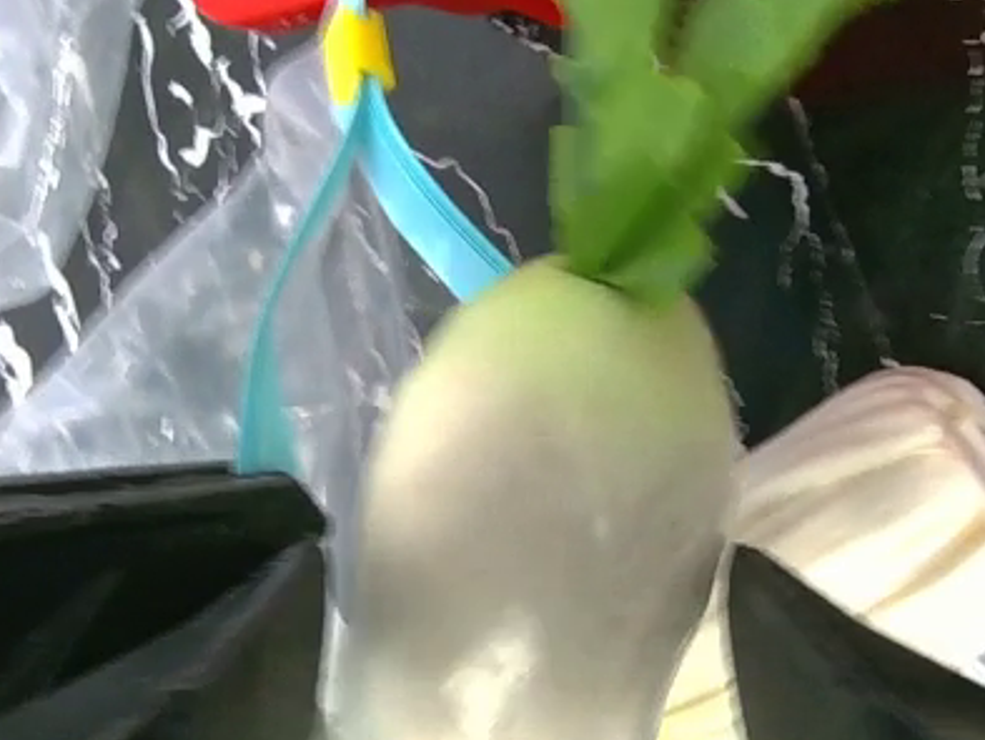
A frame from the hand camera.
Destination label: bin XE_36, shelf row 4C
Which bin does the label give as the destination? The label gives bin XE_36 as the destination.
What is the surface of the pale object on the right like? Ridged, with lengthwise folds
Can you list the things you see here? A white radish with green leaves, a light blue strap with a yellow piece on it, clear plastic, something red at the top, a pale ridged object and dark gripper fingers.
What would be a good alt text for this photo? A close-up of a white radish with a leafy green top between dark gripper fingers, with clear plastic and a light blue strap behind it.
